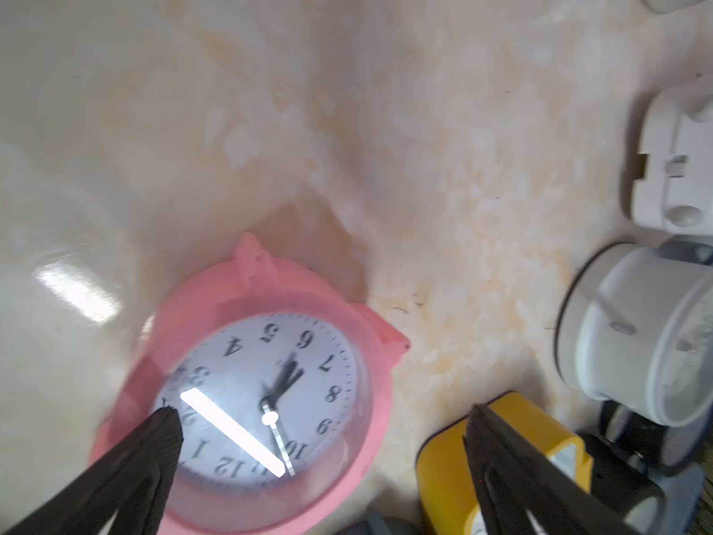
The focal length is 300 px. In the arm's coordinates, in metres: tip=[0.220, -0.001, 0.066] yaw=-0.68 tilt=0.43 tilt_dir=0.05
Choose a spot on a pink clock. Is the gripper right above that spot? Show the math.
Pink clock: at (271, 399)
Where the gripper would land: (297, 378)
Error right in the image ≈ -0.011 m
Error up in the image ≈ -0.006 m
Image right, in the arm's axes = (cos(yaw), sin(yaw)) = (cos(-0.68), sin(-0.68)) = (0.778, -0.629)
Image up, in the arm's axes = (-sin(yaw), cos(yaw)) = (0.629, 0.778)
Move = error right × image right + error up × image up = -0.011 × (0.778, -0.629) + (-0.006) × (0.629, 0.778) = (-0.012, 0.002) m
Goal = tip + move = (0.220, -0.001) + (-0.012, 0.002) = (0.208, 0.001) m
Length of the move = √((-0.012)² + 0.002²) = 0.012 m
Lined up (within 0.02 m)? 0.012 < 0.02, so yes
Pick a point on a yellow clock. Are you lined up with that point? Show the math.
Yellow clock: at (442, 472)
Where the gripper would land: (297, 378)
Error right in the image ≈ 0.092 m
Error up in the image ≈ -0.085 m
Image right, in the arm's axes = (cos(yaw), sin(yaw)) = (cos(-0.68), sin(-0.68)) = (0.778, -0.629)
Image up, in the arm's axes = (-sin(yaw), cos(yaw)) = (0.629, 0.778)
Move = error right × image right + error up × image up = 0.092 × (0.778, -0.629) + (-0.085) × (0.629, 0.778) = (0.018, -0.124) m
Goal = tip + move = (0.220, -0.001) + (0.018, -0.124) = (0.238, -0.125) m
Length of the move = √(0.018² + (-0.124)²) = 0.125 m
Lined up (within 0.02 m)? 0.125 ≥ 0.02, so no
